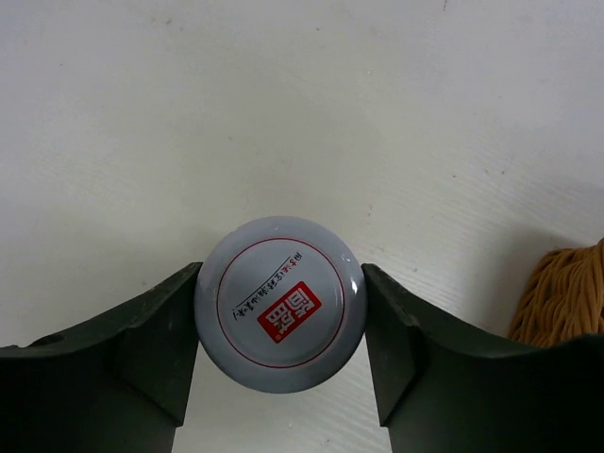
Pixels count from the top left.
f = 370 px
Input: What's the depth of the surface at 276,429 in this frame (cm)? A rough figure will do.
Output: 21 centimeters
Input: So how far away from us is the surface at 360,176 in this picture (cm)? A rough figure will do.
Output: 23 centimeters
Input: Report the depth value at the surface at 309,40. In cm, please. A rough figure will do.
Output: 25 centimeters
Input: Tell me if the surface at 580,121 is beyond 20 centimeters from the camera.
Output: Yes
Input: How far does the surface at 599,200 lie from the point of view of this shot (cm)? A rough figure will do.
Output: 24 centimeters
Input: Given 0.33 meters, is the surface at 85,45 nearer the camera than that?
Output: Yes
